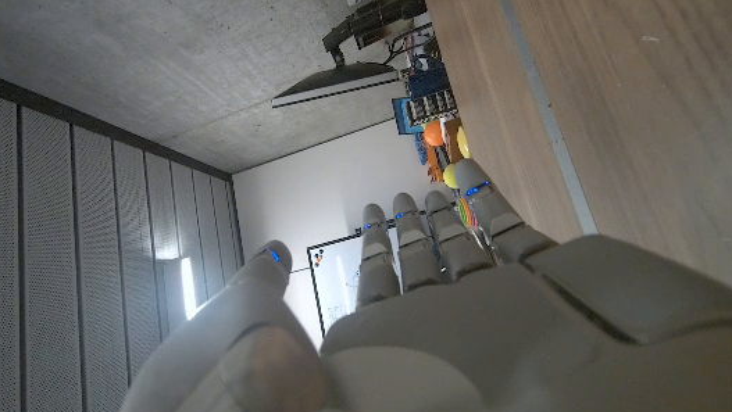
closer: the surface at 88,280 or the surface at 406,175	The surface at 88,280.
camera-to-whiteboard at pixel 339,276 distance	2.02 m.
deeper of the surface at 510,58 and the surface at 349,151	The surface at 349,151.
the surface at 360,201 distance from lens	2.22 m.
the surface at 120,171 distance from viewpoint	1.52 m.
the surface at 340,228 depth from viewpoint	2.22 m.
